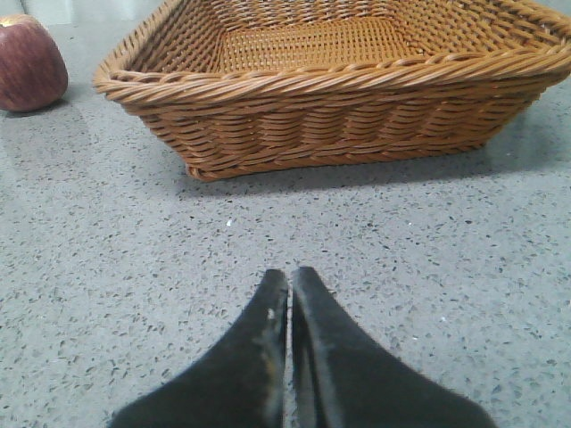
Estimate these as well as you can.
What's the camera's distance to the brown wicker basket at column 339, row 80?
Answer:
Approx. 18.8 centimetres
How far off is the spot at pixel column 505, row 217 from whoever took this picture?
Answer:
Approx. 20.5 centimetres
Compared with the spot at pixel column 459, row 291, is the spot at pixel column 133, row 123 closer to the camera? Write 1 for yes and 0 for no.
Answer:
0
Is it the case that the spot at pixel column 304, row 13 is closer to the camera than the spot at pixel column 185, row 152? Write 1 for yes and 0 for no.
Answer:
0
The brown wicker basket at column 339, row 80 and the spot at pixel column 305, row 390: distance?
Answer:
Approx. 14.0 centimetres
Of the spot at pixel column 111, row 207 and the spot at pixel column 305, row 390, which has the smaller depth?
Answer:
The spot at pixel column 305, row 390
